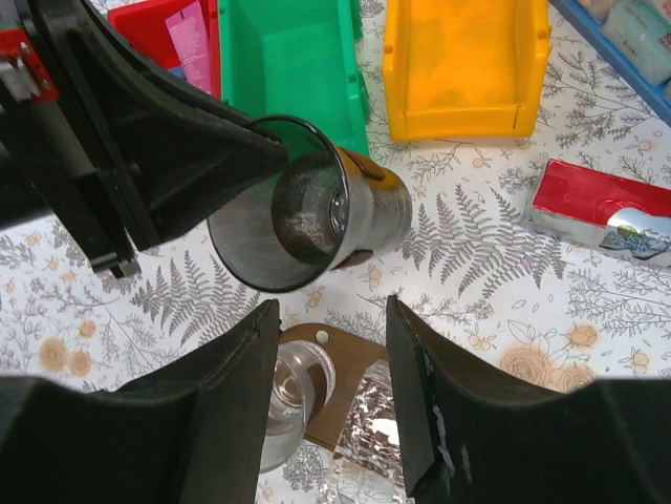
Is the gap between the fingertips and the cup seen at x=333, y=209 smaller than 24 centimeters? Yes.
